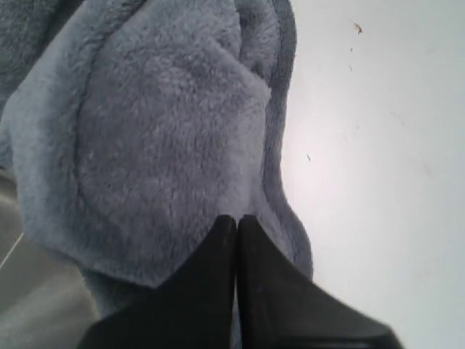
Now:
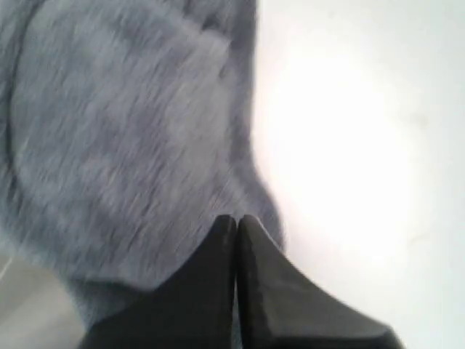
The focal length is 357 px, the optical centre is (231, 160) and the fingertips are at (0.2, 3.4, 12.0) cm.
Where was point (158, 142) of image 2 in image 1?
[218, 167]
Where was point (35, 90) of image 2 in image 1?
[105, 108]
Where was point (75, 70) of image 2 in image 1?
[145, 95]
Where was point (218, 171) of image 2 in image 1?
[254, 195]
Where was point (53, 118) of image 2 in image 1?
[120, 135]
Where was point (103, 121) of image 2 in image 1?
[171, 143]
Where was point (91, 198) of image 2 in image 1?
[155, 211]
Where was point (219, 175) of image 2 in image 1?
[256, 199]
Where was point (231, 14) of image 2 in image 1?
[271, 64]
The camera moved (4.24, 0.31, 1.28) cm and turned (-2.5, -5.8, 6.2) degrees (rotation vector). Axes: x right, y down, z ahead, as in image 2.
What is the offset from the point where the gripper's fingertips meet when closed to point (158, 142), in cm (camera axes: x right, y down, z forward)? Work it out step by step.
Same point in image 1: (218, 167)
Lens distortion: small
Corrected for the turn = (218, 167) rotated by (2.5, 5.8, -6.2) degrees = (254, 151)
Shift in x = 254 - 158 = 96 px
Pixels from centre = 254 - 231 = 23 px
Depth = (focal length * move right - pixels from centre * move ahead) / shift = (357 * 4.24 - 23 * 1.28) / 96 = (1513.68 - 29.44) / 96 = 1484.24 / 96 = 15.5 cm
Right of the camera = (x - centre x) * depth / focal length = (158 - 231) * 15.5 / 357 = -3.2 cm
Down from the camera = (y - centre y) * depth / focal length = (142 - 160) * 15.5 / 357 = -0.8 cm
From the fingertips = (right, down, depth) - fingertips = (-3.2, -0.8, 15.5) - (0.2, 3.4, 12.0) = (-3.4, -4.2, 3.5) cm
Would closing now pinch that exact spot? no
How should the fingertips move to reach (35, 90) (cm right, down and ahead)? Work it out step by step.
Same point in image 1: (105, 108)
Lens distortion: small
Corrected for the turn = (105, 108) rotated by (2.5, 5.8, -6.2) degrees = (138, 106)
Shift in x = 138 - 35 = 103 px
Pixels from centre = 138 - 231 = -93 px
Depth = (focal length * move right - pixels from centre * move ahead) / shift = (357 * 4.24 - (-93) * 1.28) / 103 = (1513.68 - (-119.04)) / 103 = 1632.72 / 103 = 15.9 cm
Right of the camera = (x - centre x) * depth / focal length = (35 - 231) * 15.9 / 357 = -8.7 cm
Down from the camera = (y - centre y) * depth / focal length = (90 - 160) * 15.9 / 357 = -3.1 cm
From the fingertips = (right, down, depth) - fingertips = (-8.7, -3.1, 15.9) - (0.2, 3.4, 12.0) = (-8.9, -6.5, 3.9) cm
Would closing now pinch that exact spot? no
